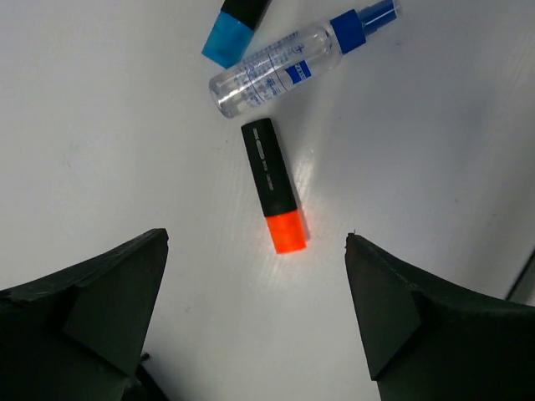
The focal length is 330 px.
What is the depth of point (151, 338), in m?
0.338
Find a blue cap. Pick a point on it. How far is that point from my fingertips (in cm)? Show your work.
Where the fingertips would meet: at (254, 240), depth ≈ 14.9 cm
Blue cap: at (229, 39), depth ≈ 22.6 cm
Forward = object depth - fingertip depth = 22.6 - 14.9 = 7.7 cm
Right of the fingertips ≈ -2.0 cm
Down from the fingertips ≈ -13.0 cm
Total distance = √(forward² + right² + down²) = √(7.7² + (-2.0)² + (-13.0)²) = 15.2 cm
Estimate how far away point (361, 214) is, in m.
0.251
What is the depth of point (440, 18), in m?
0.206
